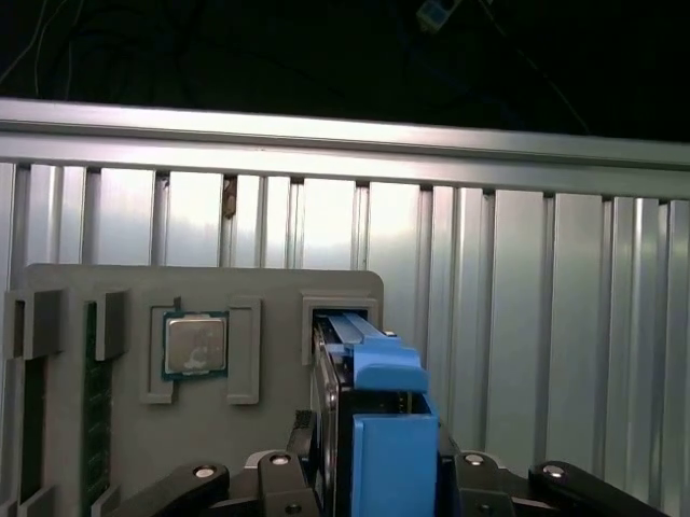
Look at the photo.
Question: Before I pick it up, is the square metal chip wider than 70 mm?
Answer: no

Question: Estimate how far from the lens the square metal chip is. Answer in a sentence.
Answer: It's 237 mm away.

